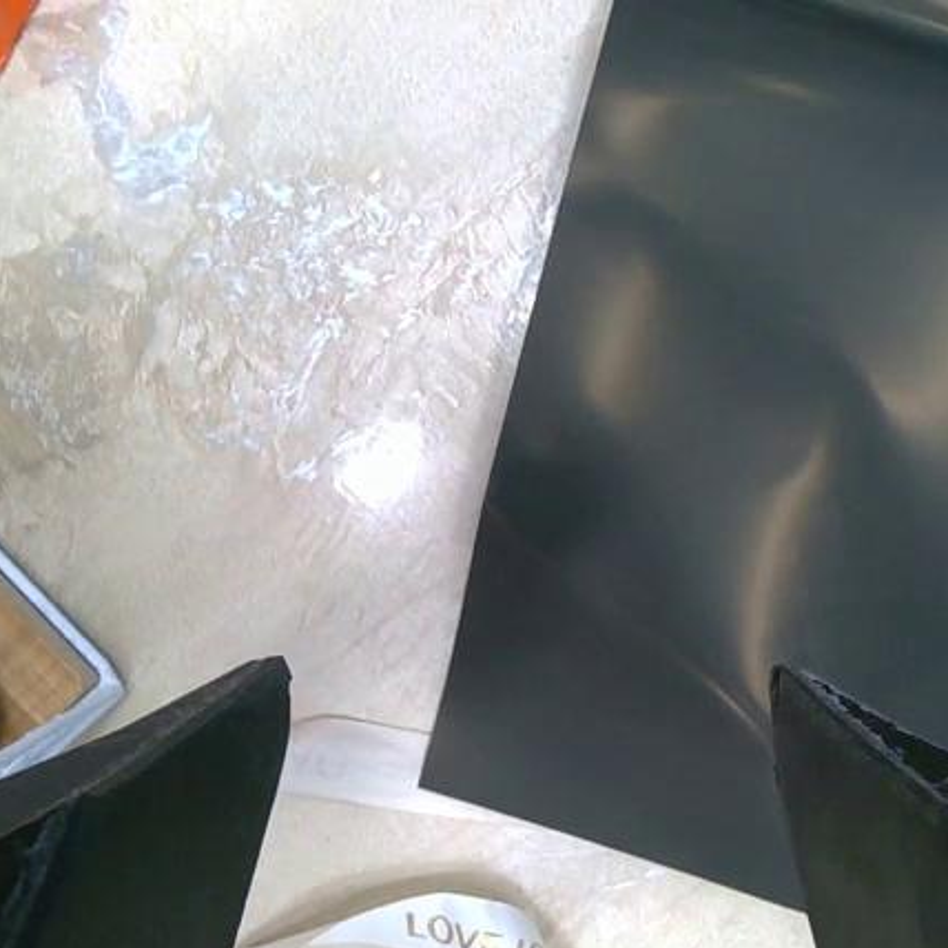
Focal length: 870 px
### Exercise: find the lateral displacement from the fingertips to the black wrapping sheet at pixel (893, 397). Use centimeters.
10.4cm to the right.

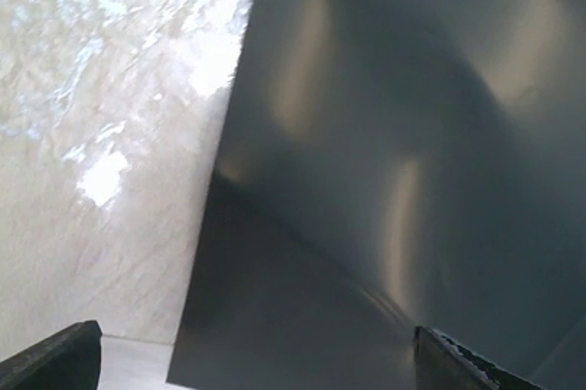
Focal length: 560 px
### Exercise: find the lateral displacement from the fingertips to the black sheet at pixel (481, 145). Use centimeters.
9.4cm to the right.

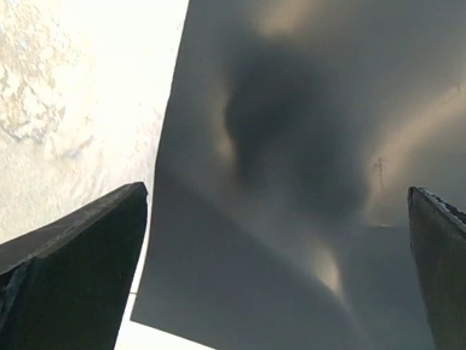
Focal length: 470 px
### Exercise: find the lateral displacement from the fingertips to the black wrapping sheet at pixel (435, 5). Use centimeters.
6.8cm to the right.

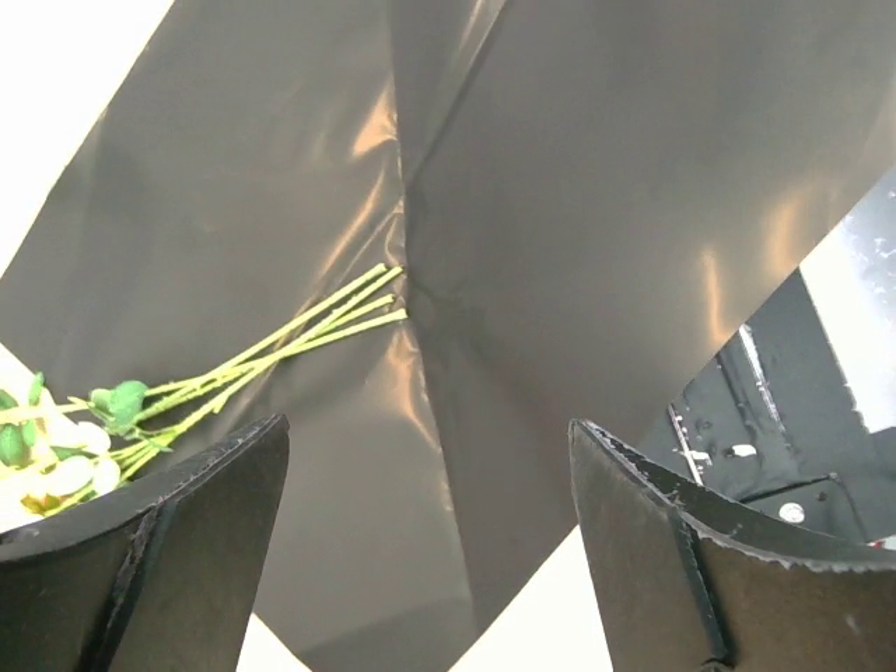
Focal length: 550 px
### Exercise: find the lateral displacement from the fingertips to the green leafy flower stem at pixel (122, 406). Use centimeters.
24.2cm to the left.

